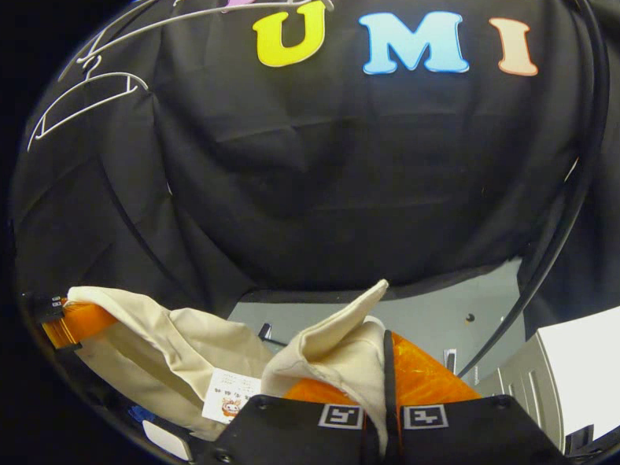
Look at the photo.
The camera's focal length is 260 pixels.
- Roughly how much farther back than the spot at (470, 404) is the spot at (235, 76), in centimetres? Roughly is fine. Digits only.
= 63
- Roughly how much farther back than the spot at (469, 311) is the spot at (274, 336), in centimetres? Roughly is fine. Digits only.
= 23
- please estimate depth for the spot at (306, 271)
Answer in centimetres. Roughly is fine. Digits only.
= 108
- I'd like the distance from the camera to the spot at (540, 309). Answer in centimetres. Roughly is fine. Digits only.
= 64
